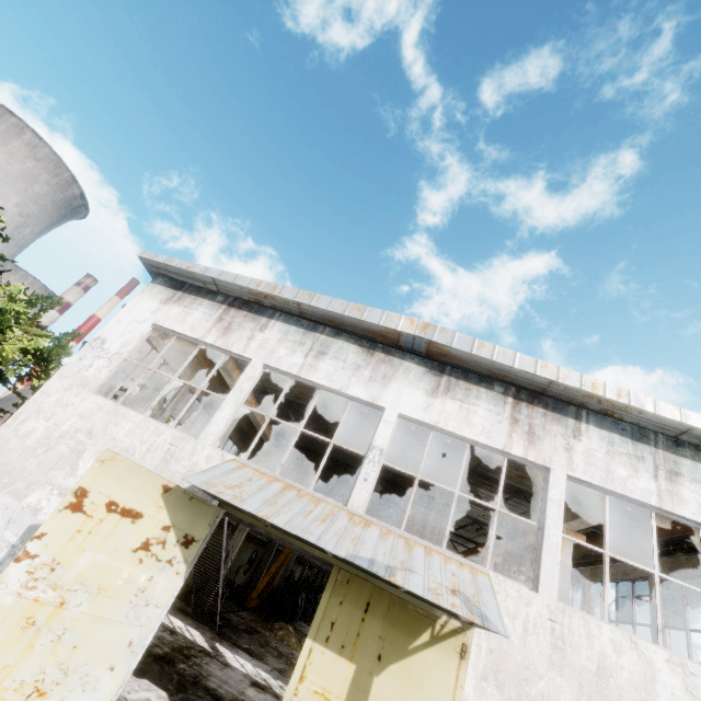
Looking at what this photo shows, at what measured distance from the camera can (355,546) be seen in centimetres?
637

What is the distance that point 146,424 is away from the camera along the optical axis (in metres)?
9.12

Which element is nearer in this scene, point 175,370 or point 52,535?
point 52,535

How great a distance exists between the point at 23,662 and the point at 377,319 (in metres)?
9.40

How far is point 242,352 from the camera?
34.0 ft

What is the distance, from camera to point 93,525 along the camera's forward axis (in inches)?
242

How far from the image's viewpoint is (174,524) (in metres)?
7.12

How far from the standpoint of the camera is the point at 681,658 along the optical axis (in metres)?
6.29

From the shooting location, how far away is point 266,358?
10195 mm

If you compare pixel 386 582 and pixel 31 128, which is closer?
pixel 386 582

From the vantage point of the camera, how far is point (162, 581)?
688cm

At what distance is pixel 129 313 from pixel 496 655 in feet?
42.2

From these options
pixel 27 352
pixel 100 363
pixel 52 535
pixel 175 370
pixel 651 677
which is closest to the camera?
pixel 52 535

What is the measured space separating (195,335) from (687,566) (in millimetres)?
15764

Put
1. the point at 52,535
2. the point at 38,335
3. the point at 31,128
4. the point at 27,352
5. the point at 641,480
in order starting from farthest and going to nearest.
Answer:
1. the point at 31,128
2. the point at 38,335
3. the point at 27,352
4. the point at 641,480
5. the point at 52,535

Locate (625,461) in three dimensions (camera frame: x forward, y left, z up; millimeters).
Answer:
(8281, -6509, -2627)

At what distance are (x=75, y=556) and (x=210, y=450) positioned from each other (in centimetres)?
317

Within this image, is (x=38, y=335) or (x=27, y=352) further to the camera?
(x=38, y=335)

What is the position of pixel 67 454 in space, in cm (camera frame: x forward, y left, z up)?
(872, 704, -257)

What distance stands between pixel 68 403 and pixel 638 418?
48.5 ft

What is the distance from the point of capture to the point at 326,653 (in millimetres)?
6438

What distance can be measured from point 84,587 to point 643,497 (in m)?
11.2

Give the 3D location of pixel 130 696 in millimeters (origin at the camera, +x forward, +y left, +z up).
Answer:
(7609, 4768, -7502)
